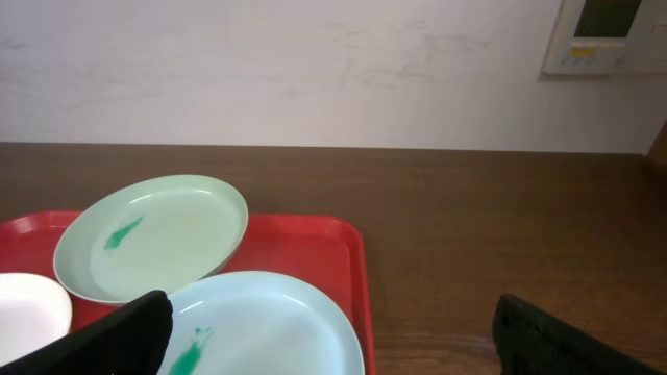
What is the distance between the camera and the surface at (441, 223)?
Close to 42.7 cm.

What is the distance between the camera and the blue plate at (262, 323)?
Close to 28.6 cm.

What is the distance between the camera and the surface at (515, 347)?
Close to 8.4 cm.

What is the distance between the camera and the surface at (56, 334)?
Close to 27.0 cm.

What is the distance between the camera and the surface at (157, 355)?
Close to 8.9 cm.

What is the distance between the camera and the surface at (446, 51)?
Close to 55.4 cm.

